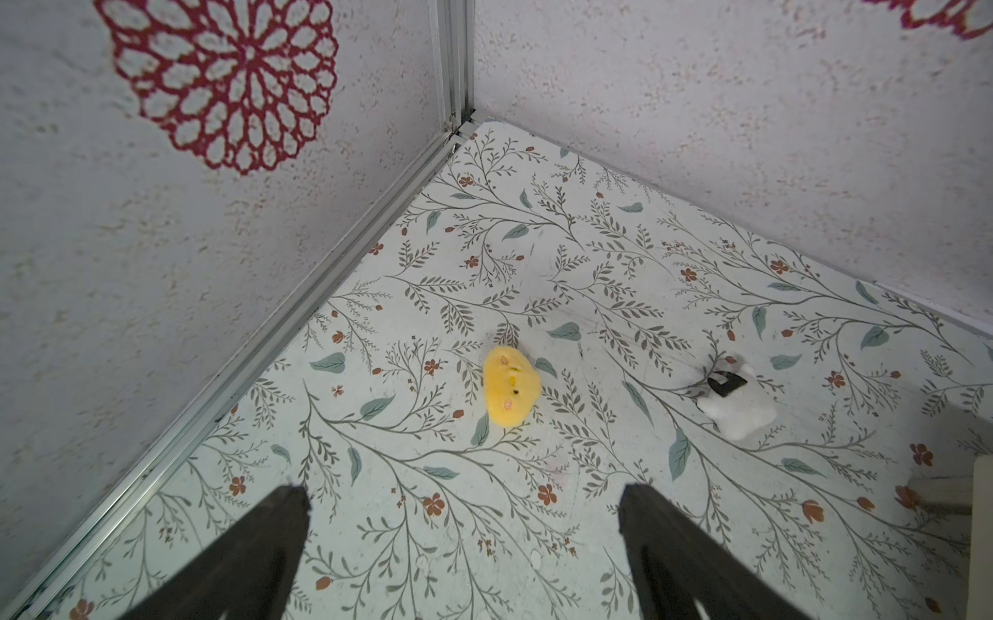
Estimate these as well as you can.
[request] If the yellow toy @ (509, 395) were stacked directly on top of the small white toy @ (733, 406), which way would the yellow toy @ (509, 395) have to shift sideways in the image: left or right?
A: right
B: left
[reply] A
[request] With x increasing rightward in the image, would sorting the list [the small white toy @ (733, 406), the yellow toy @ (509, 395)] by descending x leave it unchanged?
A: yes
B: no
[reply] A
